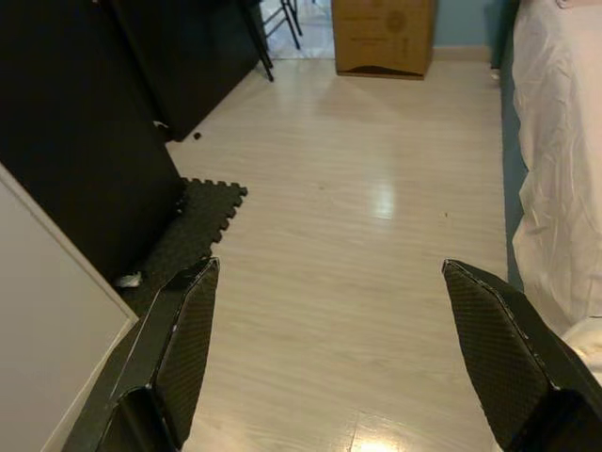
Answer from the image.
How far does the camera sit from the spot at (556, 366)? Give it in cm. 6.9 cm
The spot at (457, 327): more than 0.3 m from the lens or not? no
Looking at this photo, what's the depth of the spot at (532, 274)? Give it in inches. 27.5 in
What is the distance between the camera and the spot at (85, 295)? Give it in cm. 86.2 cm
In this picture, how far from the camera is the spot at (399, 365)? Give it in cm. 87.0 cm
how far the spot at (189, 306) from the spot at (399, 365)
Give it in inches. 34.5 in
